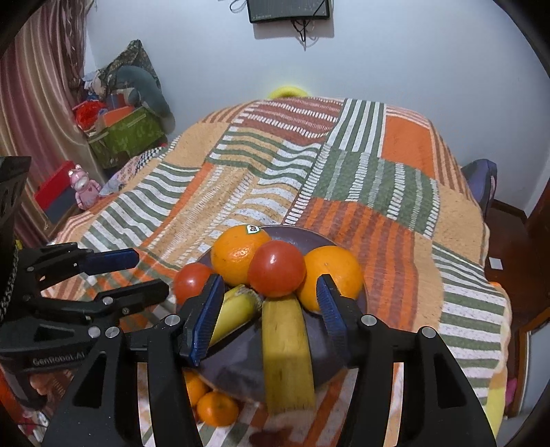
**Camera distance of pixel <160, 247>?**
27.1 centimeters

**Which is at a greater distance from the camera, pixel <111, 278> or pixel <243, 63>?**
pixel <243, 63>

**For this photo, is pixel <233, 101> or pixel <428, 241> closer to the camera?**
pixel <428, 241>

**Measure the straight-line distance from pixel <160, 247> to pixel <428, 241>.**
38.5 centimeters

**Distance from camera to pixel <276, 304>: does it exceed 7 centimeters?**
yes

**Depth reading at pixel <173, 178>?**
37.9 centimeters

